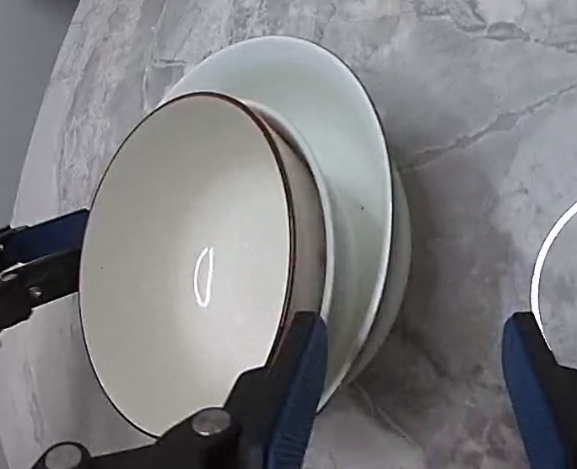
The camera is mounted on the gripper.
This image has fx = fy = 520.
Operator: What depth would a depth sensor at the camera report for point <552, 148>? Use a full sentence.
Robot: The z-distance from the camera to point <552, 148> is 162 mm.
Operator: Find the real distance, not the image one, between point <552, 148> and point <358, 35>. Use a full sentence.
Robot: As the crow flies, point <552, 148> to point <358, 35> is 111 mm.
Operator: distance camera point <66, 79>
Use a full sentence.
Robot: The photo places point <66, 79> at a depth of 474 mm.
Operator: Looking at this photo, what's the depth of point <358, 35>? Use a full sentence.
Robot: From the viewpoint of this photo, point <358, 35> is 230 mm away.
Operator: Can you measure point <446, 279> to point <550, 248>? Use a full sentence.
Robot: The actual distance between point <446, 279> and point <550, 248> is close to 40 mm.
